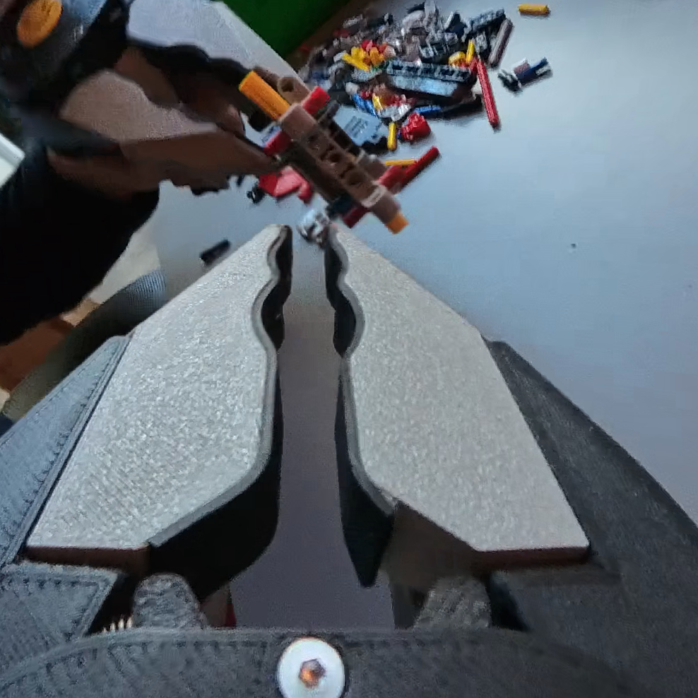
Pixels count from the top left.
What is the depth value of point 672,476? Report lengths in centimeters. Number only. 17
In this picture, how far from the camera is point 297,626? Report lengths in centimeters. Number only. 21
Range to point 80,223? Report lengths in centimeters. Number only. 35
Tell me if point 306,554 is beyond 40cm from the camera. No
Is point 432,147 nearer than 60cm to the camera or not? Yes
